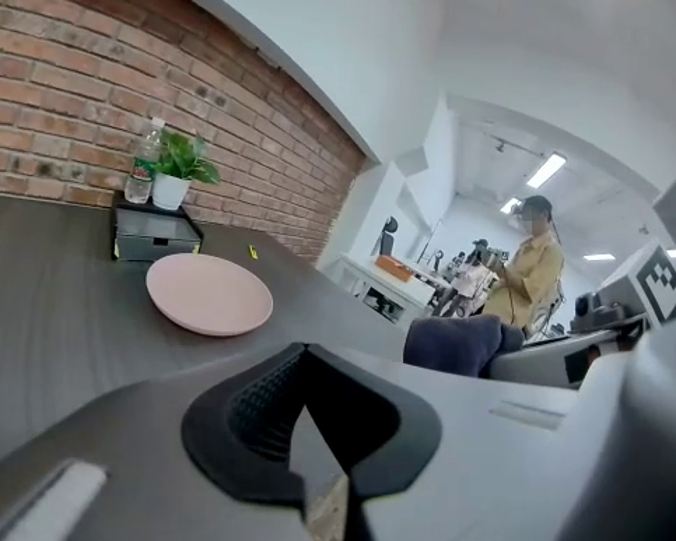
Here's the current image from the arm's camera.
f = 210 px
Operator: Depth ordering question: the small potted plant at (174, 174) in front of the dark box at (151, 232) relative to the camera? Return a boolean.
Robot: false
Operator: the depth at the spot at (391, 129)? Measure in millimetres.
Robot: Roughly 1174 mm from the viewpoint.
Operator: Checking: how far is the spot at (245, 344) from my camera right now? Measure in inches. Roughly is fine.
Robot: The depth is 13 in.
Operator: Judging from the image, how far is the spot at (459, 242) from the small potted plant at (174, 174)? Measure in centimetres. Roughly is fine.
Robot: roughly 538 cm
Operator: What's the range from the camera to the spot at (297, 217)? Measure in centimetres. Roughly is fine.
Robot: Approximately 115 cm.
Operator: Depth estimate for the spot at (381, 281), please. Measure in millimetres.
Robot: Somewhere near 1259 mm.
